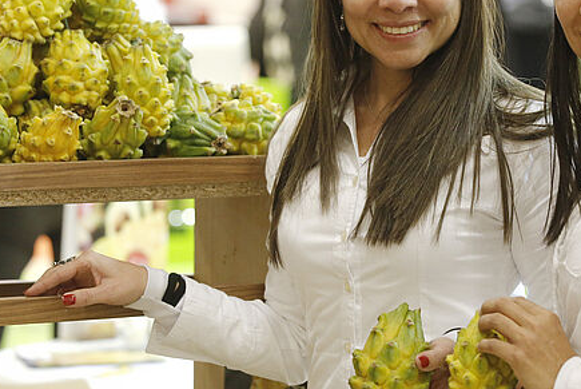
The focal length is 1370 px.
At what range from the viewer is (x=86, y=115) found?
2144 millimetres

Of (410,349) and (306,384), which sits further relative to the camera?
(306,384)

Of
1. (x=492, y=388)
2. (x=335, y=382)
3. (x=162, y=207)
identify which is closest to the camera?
(x=492, y=388)

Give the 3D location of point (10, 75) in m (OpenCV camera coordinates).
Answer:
(-0.43, -0.18, 2.10)

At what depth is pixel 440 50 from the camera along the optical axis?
2.10m

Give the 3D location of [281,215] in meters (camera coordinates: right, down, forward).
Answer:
(-0.01, 0.03, 2.16)

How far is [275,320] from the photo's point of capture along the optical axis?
88.4 inches

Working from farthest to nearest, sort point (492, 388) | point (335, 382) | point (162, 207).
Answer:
point (162, 207), point (335, 382), point (492, 388)

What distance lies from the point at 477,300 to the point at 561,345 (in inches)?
13.0

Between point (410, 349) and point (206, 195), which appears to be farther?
point (206, 195)

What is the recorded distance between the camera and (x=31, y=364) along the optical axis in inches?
144

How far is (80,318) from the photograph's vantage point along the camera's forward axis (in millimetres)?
2088

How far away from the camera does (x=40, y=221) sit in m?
4.64

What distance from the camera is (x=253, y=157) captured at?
2.25 metres

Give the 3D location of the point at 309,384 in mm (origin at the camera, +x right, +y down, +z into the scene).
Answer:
(30, 303, 2194)

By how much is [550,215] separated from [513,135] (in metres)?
0.15

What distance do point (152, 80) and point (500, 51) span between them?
1.87ft

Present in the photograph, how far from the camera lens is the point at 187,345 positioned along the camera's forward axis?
220 centimetres

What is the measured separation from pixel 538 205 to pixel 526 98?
0.19m

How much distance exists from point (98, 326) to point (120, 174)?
1932 mm

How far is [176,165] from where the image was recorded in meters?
2.15

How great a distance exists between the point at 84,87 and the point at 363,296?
0.54 metres
